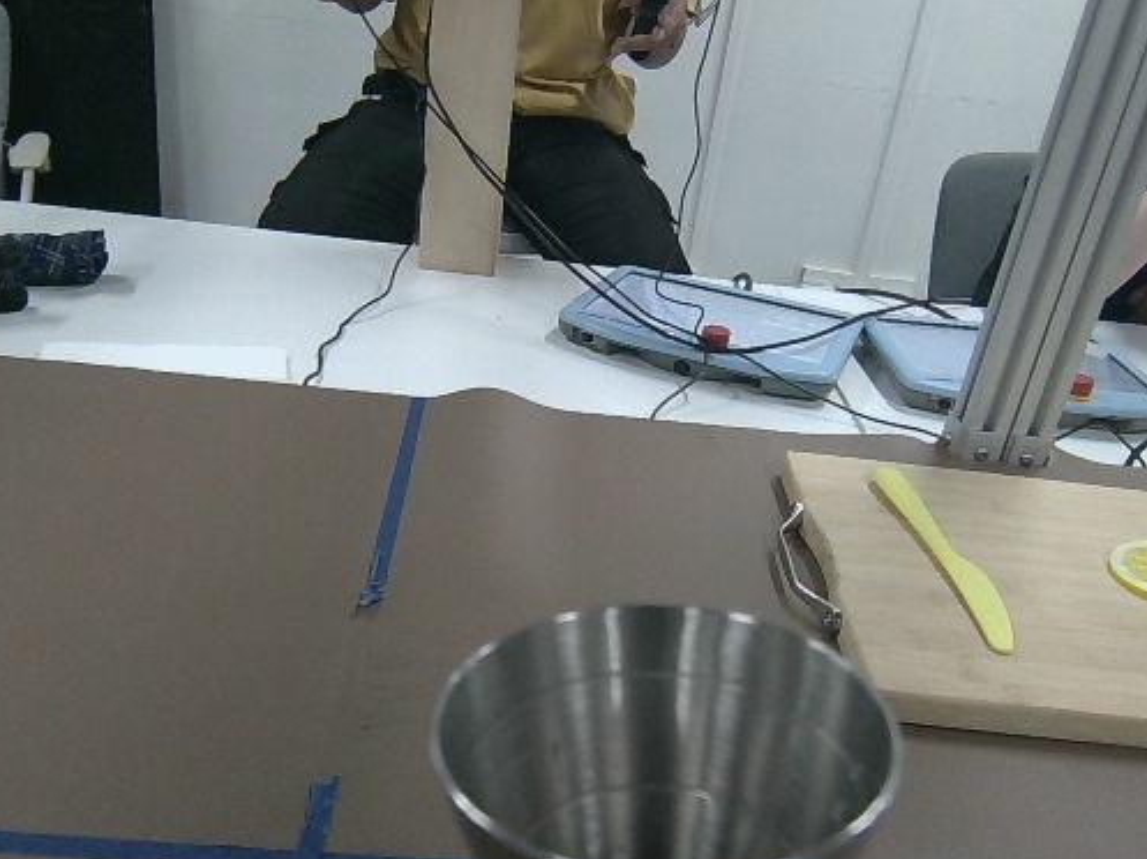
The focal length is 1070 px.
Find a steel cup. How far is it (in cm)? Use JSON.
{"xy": [668, 777], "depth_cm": 23.2}
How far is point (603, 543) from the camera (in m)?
0.59
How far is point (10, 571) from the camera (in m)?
0.51
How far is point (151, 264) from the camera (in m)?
1.20
